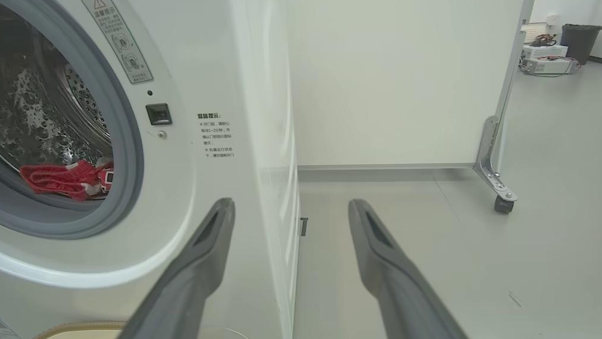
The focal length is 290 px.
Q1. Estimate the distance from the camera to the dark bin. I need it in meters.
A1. 1.915m.

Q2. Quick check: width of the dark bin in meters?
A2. 0.216m.

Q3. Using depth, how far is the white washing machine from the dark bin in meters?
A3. 2.888m.

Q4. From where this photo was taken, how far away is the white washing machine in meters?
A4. 0.249m.

